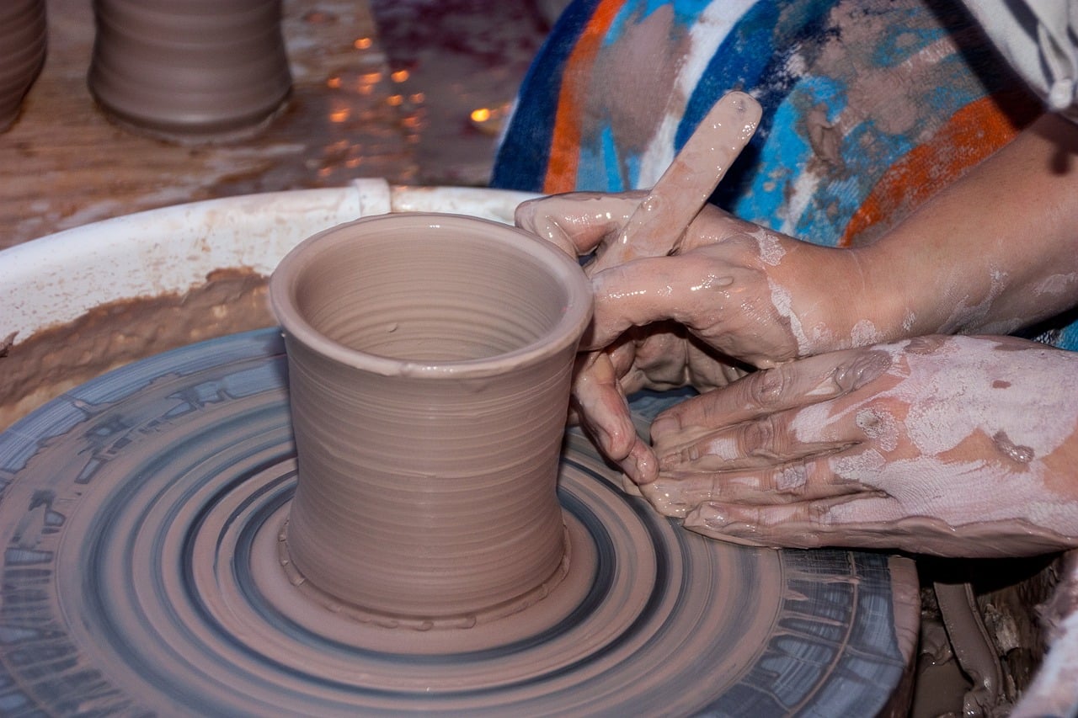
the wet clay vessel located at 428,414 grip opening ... 99 millimeters
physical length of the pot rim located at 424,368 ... 111 millimeters
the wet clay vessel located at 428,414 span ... 150 millimeters
